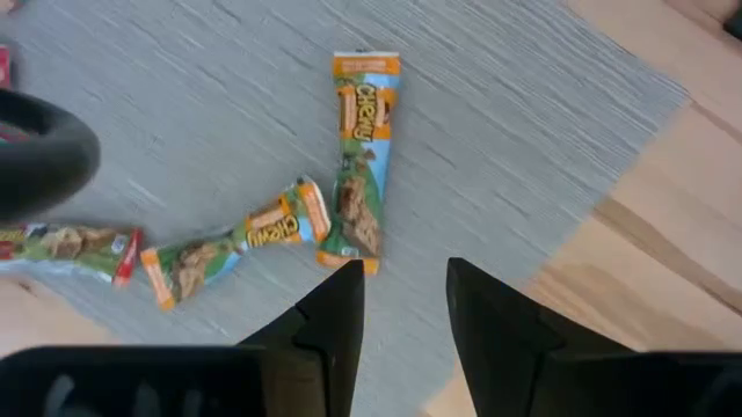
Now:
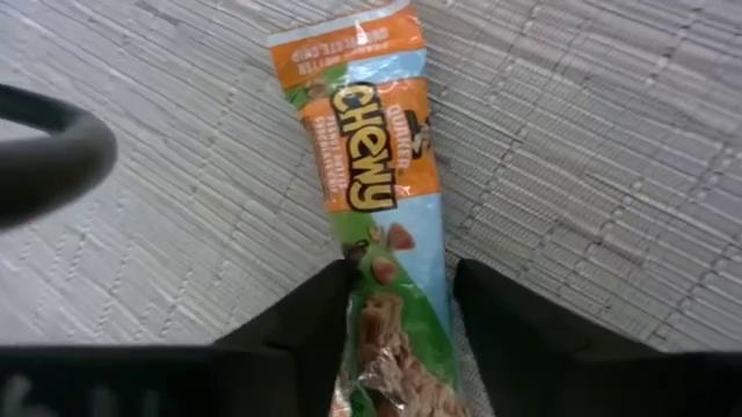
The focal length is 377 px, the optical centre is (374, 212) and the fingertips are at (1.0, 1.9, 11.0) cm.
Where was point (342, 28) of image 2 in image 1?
[366, 56]
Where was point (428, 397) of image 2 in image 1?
[366, 222]
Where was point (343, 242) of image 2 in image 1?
[345, 151]
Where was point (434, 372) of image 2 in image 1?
[371, 212]
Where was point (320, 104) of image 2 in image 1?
[350, 89]
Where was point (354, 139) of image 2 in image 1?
[361, 108]
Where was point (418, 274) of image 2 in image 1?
[374, 171]
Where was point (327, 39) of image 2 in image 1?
[359, 59]
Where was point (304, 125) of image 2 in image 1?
[339, 94]
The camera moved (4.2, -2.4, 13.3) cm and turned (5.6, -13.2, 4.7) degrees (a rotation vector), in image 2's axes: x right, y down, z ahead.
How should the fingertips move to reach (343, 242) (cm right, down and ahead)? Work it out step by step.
Match in image 1: (345, 151)
Lens distortion: small
Without the rotation = (345, 151) rotated by (-5.6, 13.2, -4.7) degrees = (429, 187)
Shift in x = 429 - 343 = 86 px
Pixels from centre = 429 - 374 = 55 px
Depth = (focal length · move right - pixels from centre · move ahead) / shift = (377 · 4.2 - 55 · 13.3) / 86 = (1583.4 - 731.5) / 86 = 851.9 / 86 = 9.9 cm
Right of the camera = (x - centre x) · depth / focal length = (343 - 374) · 9.9 / 377 = -0.8 cm
Down from the camera = (y - centre y) · depth / focal length = (242 - 212) · 9.9 / 377 = 0.8 cm
Offset = (right, down, depth) - fingertips = (-0.8, 0.8, 9.9) - (1.0, 1.9, 11.0) = (-1.8, -1.1, -1.1) cm
If I closed now, would that point be between the fingertips? maybe
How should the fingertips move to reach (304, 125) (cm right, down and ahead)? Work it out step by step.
Match in image 1: (339, 94)
Lens distortion: small
Without the rotation = (339, 94) rotated by (-5.6, 13.2, -4.7) degrees = (418, 133)
Shift in x = 418 - 304 = 114 px
Pixels from centre = 418 - 374 = 44 px
Depth = (focal length · move right - pixels from centre · move ahead) / shift = (377 · 4.2 - 44 · 13.3) / 114 = (1583.4 - 585.2) / 114 = 998.2 / 114 = 8.8 cm
Right of the camera = (x - centre x) · depth / focal length = (304 - 374) · 8.8 / 377 = -1.6 cm
Down from the camera = (y - centre y) · depth / focal length = (125 - 212) · 8.8 / 377 = -2.0 cm
Offset = (right, down, depth) - fingertips = (-1.6, -2.0, 8.8) - (1.0, 1.9, 11.0) = (-2.6, -3.9, -2.2) cm
If I closed now, would that point be between the fingertips? no
